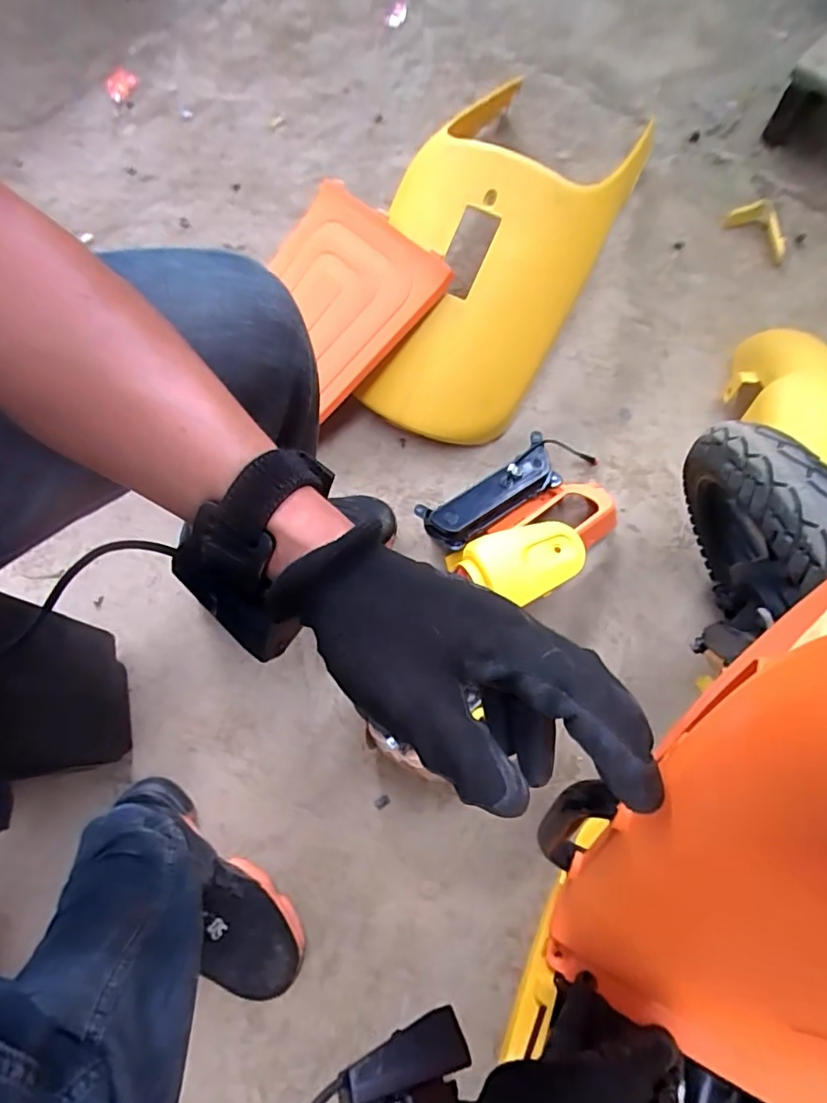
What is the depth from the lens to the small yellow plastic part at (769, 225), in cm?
88.2
